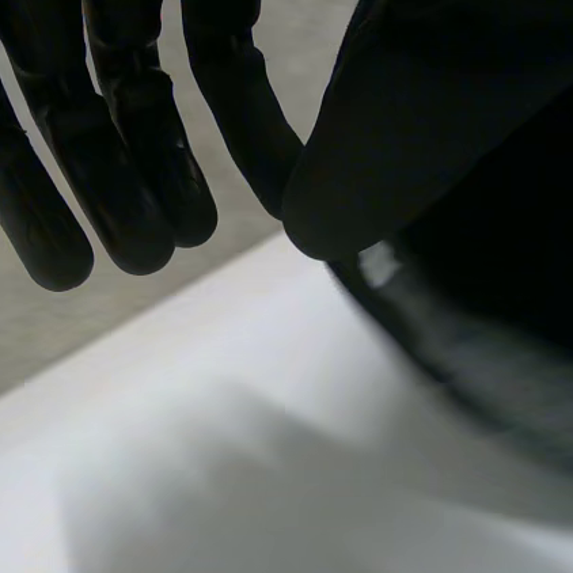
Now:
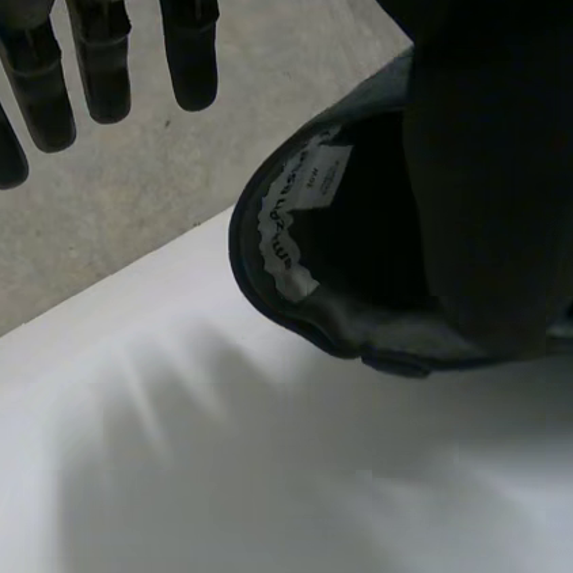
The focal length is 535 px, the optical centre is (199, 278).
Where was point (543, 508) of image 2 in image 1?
out of view
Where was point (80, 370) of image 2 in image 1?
out of view
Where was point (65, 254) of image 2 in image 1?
out of view
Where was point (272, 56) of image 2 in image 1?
hidden
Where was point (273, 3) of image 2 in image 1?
hidden
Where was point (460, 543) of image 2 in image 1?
out of view
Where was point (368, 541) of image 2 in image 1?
out of view
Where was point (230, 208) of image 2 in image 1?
[51, 368]
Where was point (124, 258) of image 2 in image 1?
out of view
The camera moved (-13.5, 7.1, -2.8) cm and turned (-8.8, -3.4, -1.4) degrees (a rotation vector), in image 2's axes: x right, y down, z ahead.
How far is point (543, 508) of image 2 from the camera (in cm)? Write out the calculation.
In image 1: out of view, so can't triangulate
Estimated depth ≈ 11.5 cm
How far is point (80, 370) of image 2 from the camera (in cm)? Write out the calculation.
In image 1: out of view, so can't triangulate
Estimated depth ≈ 32.4 cm
